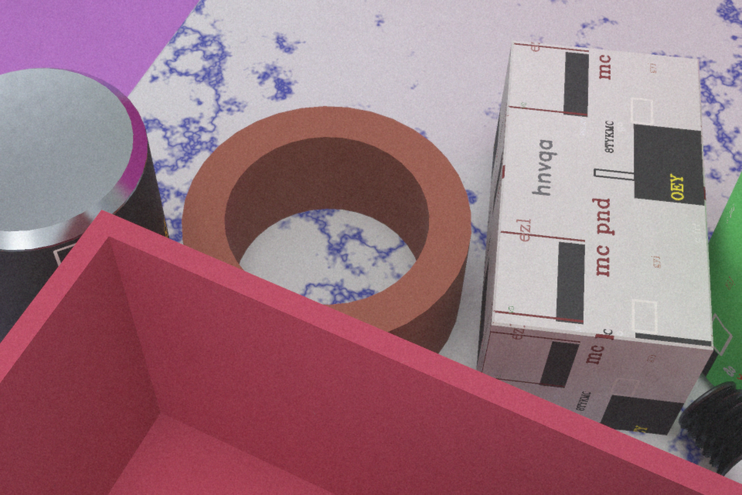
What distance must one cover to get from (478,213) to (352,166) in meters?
0.062

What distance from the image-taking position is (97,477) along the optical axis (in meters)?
0.403

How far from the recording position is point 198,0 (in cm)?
170.3

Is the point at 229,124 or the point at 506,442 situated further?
the point at 229,124

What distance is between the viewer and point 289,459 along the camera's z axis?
41.4 cm

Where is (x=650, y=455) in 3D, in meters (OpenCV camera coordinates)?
(0.073, 0.054, 0.306)

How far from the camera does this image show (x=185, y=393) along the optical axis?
41.1 centimetres

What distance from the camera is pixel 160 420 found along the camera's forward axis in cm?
43.6

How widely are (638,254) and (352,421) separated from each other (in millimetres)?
118

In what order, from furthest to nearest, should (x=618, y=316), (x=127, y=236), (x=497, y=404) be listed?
(x=618, y=316) → (x=127, y=236) → (x=497, y=404)

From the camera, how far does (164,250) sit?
338 millimetres

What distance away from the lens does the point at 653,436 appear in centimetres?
44.0

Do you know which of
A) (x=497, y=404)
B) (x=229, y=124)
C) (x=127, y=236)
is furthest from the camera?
(x=229, y=124)

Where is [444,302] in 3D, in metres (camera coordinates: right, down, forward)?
(0.027, 0.020, 0.423)

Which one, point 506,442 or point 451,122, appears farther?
point 451,122

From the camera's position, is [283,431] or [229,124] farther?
[229,124]

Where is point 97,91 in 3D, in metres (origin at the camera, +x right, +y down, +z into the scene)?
(-0.090, -0.051, 0.384)

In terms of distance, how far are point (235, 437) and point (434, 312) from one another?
85 millimetres

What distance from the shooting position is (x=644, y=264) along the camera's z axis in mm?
401

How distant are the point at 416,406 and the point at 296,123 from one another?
0.160 m

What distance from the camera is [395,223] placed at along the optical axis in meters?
0.484

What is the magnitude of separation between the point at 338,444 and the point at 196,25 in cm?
24.9

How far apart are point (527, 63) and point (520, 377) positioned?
0.123 metres
